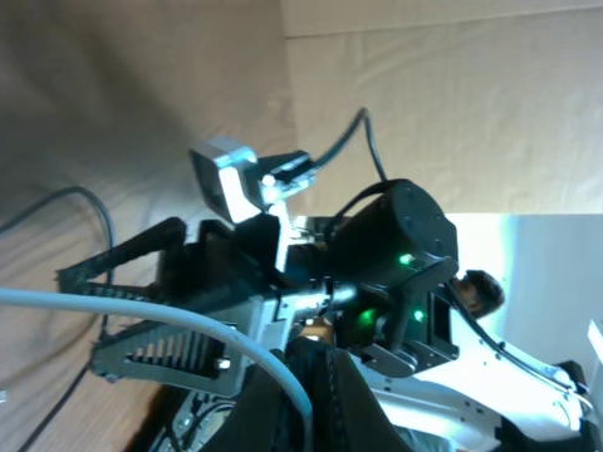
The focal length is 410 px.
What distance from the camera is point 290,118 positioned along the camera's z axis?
0.893 meters

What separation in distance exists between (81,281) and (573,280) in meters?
4.103

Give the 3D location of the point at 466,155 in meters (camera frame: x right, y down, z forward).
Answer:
(0.356, -0.153, 0.869)

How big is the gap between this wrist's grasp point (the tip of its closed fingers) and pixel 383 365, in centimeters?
21.9

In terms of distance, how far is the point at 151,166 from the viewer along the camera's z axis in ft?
1.391

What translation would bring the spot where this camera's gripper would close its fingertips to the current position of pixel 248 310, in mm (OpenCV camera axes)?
(-27, 7, 103)

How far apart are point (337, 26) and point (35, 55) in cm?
64.4

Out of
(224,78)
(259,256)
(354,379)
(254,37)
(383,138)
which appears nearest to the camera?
(354,379)

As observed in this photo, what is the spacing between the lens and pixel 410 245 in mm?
231

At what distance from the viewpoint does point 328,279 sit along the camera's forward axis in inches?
10.37

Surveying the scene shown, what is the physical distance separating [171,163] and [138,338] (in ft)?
1.011

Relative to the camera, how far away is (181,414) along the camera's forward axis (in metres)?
0.425

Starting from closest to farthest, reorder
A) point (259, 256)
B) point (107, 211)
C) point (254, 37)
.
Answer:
point (259, 256) < point (107, 211) < point (254, 37)

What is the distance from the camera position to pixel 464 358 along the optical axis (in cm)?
31.4

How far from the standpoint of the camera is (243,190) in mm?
217

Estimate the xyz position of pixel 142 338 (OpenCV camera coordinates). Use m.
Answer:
(-0.072, 0.051, 0.186)

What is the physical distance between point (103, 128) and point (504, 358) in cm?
39.5

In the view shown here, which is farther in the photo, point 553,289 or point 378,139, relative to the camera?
point 553,289

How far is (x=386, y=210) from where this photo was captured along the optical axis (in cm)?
24.0

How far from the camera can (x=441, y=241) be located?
0.813ft

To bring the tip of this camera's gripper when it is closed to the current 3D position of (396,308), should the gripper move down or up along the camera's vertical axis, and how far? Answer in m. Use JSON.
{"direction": "down", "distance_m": 0.022}

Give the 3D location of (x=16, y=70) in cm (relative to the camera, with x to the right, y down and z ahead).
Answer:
(-19.4, -10.6, 28.1)

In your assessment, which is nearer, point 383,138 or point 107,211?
point 107,211

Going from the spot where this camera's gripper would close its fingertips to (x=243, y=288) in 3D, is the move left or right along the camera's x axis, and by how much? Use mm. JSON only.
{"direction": "left", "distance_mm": 30}

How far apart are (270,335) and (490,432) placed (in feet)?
1.043

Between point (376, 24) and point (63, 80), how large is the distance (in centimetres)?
64.6

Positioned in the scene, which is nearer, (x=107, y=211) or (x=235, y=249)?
(x=235, y=249)
